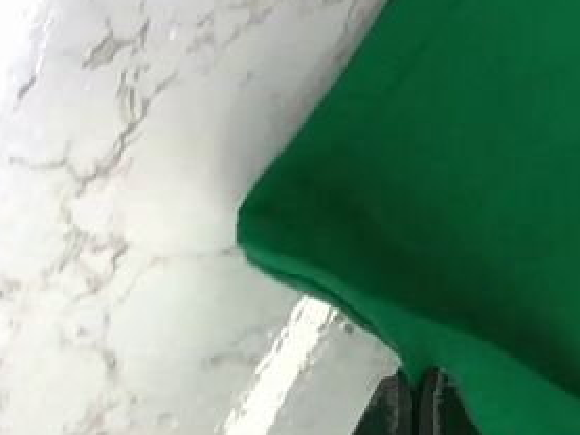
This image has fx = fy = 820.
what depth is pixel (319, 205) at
24.3cm.
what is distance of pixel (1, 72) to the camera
22.2cm.
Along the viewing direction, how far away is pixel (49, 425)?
24.8cm.
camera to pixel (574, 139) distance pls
24.9cm.
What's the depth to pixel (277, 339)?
25.1cm.
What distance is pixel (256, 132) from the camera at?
23.4cm.
